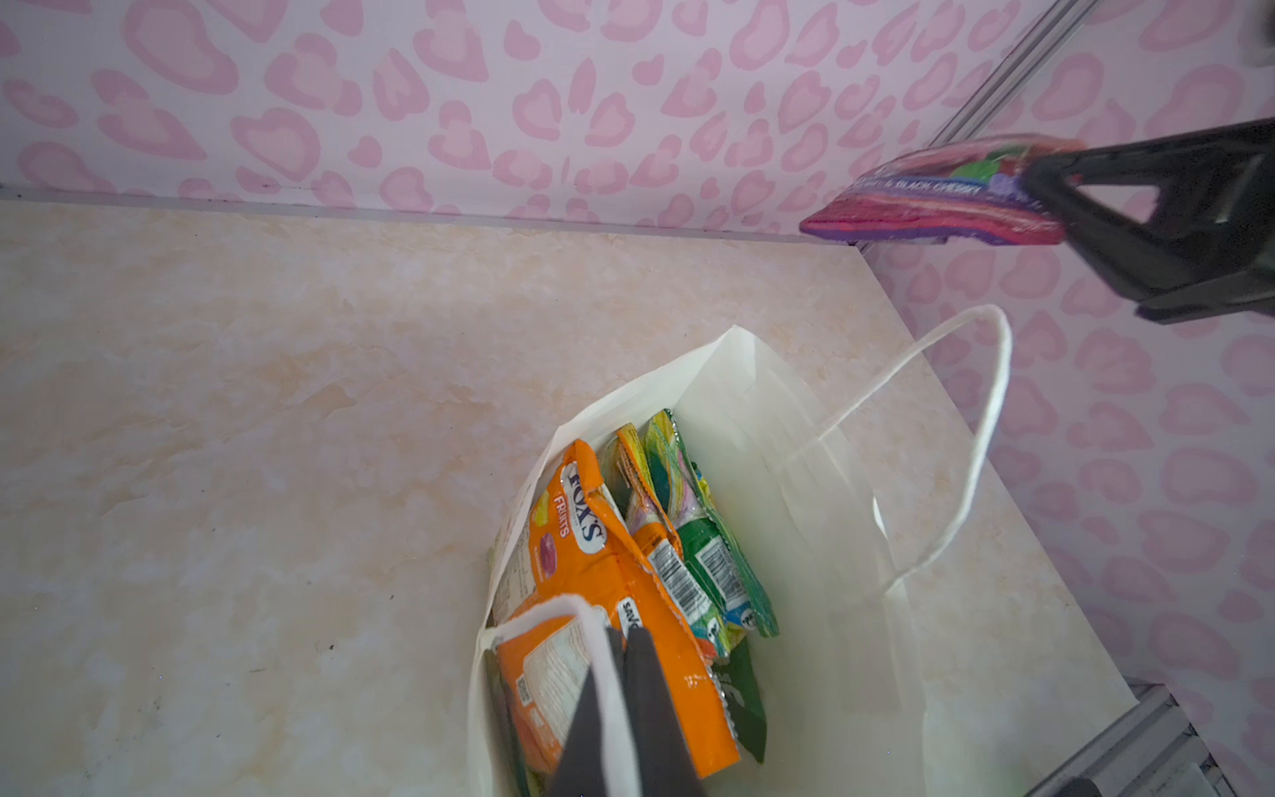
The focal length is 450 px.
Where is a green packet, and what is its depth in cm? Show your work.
Pixel: (719, 566)
Edge pixels: (647, 428), (751, 628)
Apparent size = √((751 − 647)² + (628 − 428)²) = 225 px
True size ≈ 12.0 cm
Distance from the camera = focal length × true size / apparent size = 450 × 12.0 / 225 = 24.0 cm
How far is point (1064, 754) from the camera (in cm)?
47.8
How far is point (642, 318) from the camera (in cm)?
57.5
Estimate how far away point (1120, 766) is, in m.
0.492
